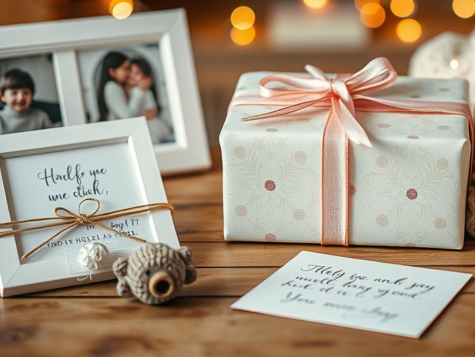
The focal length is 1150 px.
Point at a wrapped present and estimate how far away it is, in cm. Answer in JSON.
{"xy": [346, 157], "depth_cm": 88.2}
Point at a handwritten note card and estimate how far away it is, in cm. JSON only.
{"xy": [356, 293], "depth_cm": 83.0}
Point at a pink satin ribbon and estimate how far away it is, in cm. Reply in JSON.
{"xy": [341, 123], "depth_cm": 88.9}
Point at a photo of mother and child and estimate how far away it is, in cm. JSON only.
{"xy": [129, 92], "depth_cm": 104.3}
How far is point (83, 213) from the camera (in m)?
0.88
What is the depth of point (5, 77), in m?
0.99
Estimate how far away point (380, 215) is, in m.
0.90
